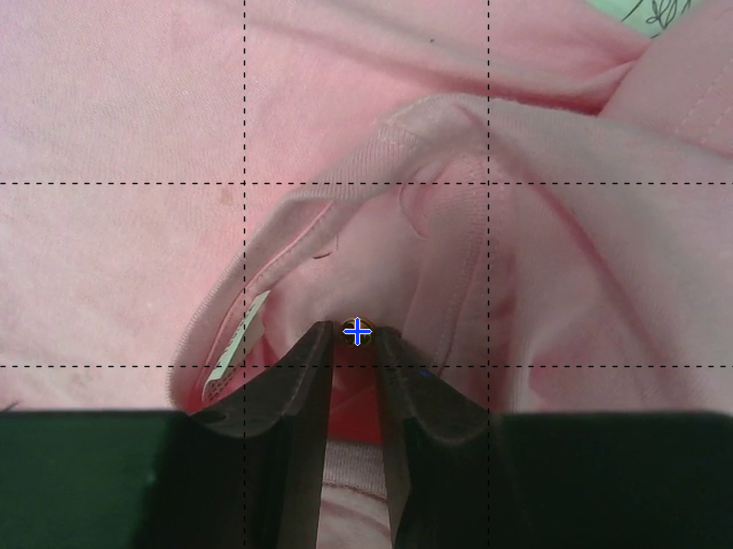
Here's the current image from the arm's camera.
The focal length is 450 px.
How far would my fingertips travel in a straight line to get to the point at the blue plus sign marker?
7 mm
